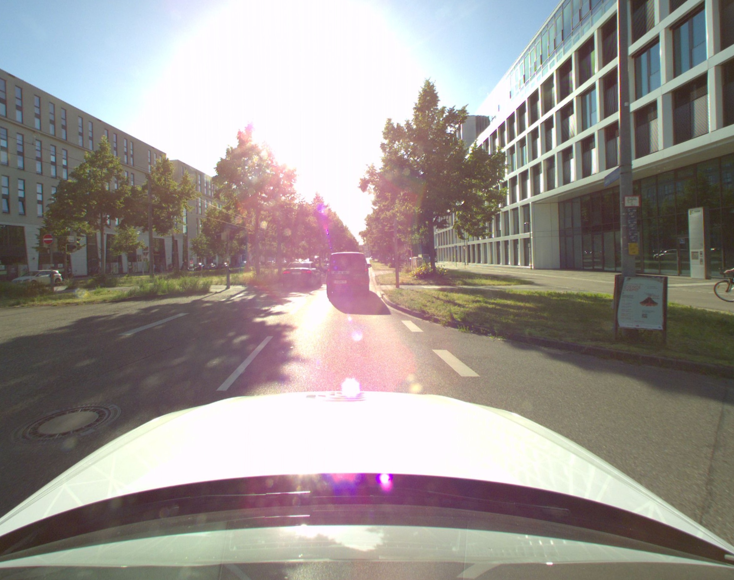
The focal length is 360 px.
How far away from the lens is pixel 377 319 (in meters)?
9.17

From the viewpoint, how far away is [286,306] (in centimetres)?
1129

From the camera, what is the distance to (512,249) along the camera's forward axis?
139 feet

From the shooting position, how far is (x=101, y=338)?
21.8ft

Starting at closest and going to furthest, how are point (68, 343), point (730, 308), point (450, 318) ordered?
point (68, 343)
point (450, 318)
point (730, 308)

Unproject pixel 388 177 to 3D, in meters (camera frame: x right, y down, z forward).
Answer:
(1.05, -5.87, 18.76)

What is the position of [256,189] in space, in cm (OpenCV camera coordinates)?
(-666, -590, 2041)

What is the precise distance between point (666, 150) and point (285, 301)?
22.0 meters

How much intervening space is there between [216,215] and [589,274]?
37739mm

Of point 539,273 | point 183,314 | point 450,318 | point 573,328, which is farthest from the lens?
point 539,273

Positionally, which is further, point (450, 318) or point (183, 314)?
point (183, 314)

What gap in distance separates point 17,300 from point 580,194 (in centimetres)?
3815

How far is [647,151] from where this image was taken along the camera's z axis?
2216cm

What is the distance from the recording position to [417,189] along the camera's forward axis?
61.8ft

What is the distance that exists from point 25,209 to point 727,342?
199 ft

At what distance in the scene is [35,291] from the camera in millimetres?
15545

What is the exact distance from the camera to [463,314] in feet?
28.5

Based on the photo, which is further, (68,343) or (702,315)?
(702,315)

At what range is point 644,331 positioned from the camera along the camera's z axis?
22.2ft

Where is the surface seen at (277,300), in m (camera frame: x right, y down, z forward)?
(-3.24, 0.38, 12.69)

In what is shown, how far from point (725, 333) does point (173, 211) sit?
3650 centimetres

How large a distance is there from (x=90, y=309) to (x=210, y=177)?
484 inches

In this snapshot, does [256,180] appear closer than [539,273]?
Yes
